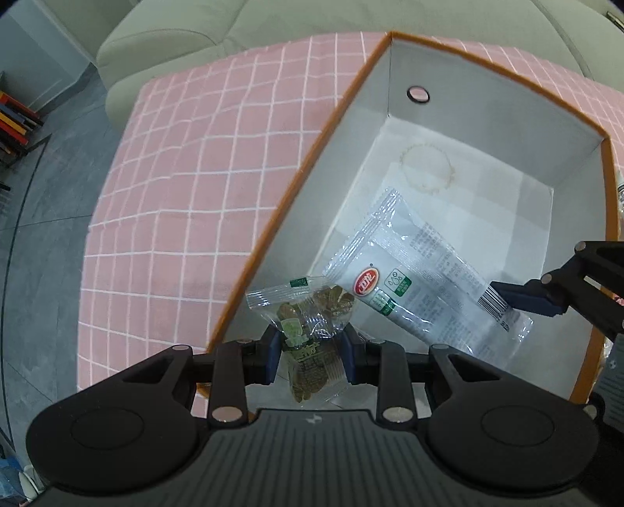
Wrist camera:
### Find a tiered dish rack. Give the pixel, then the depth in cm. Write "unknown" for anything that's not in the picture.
unknown

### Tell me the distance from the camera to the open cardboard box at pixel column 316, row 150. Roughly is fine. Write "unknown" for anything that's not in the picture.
16 centimetres.

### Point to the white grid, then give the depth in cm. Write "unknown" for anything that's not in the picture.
column 187, row 187, 29 centimetres

